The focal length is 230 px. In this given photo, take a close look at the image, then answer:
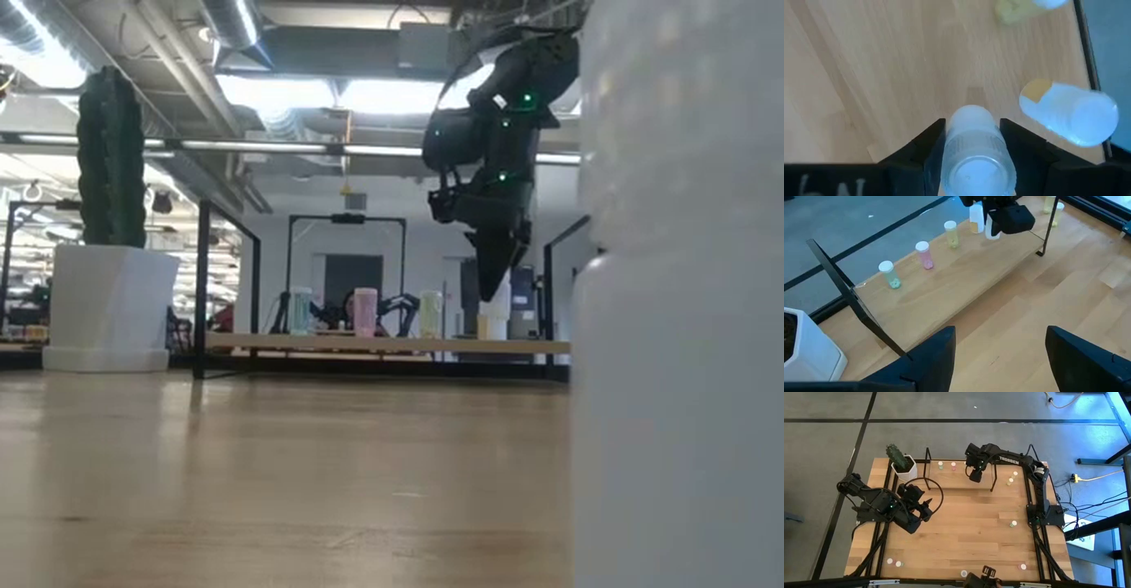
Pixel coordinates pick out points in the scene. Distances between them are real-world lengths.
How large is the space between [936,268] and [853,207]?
83.62 inches

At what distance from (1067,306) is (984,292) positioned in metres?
0.187

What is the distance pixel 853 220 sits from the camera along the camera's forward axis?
2.149m

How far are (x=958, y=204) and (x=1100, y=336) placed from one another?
77.93 inches

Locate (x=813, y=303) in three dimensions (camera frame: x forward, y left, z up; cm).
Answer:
(162.9, 98.0, -6.8)

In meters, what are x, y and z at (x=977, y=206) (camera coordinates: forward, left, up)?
(0.511, -0.045, 0.198)

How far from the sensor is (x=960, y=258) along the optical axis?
521 millimetres

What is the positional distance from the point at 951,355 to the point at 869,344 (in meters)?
0.422

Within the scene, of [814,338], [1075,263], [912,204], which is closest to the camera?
[814,338]

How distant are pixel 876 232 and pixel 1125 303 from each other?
196.0 centimetres

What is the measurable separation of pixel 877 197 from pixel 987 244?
2160mm

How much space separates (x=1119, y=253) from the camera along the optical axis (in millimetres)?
536

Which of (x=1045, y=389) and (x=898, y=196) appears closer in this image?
(x=1045, y=389)

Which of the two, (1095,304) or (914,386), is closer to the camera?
(914,386)

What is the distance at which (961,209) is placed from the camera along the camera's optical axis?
209.4 centimetres

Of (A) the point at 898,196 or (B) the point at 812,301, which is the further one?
(A) the point at 898,196

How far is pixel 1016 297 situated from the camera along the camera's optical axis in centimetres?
49.8

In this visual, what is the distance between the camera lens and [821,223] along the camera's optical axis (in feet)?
7.094

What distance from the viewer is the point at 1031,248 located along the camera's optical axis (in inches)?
20.22

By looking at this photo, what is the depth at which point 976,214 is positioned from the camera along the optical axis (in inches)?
20.45

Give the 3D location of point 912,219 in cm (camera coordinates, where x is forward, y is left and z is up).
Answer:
(207.3, 39.3, 66.5)

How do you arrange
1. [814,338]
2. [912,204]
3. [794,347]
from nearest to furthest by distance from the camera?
[794,347], [814,338], [912,204]

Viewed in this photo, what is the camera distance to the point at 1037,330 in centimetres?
44.8
